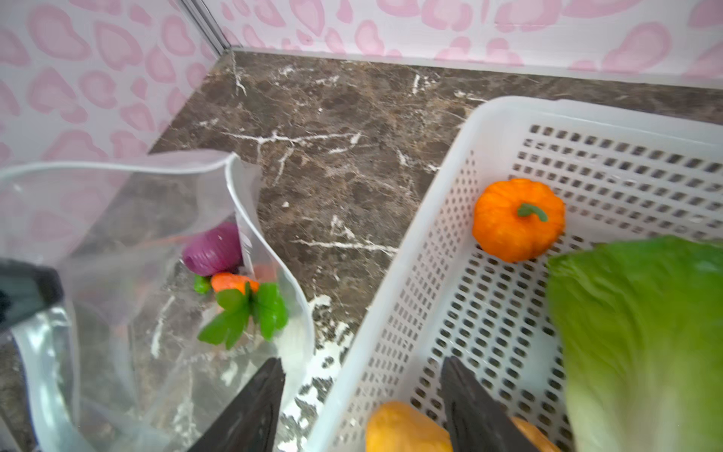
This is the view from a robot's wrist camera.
left or right for the pumpkin at (518, 219) -> right
Please estimate how far the pumpkin at (518, 219) lies ahead of the gripper tips along its pointing axis. [cm] Number only. -> 14.4
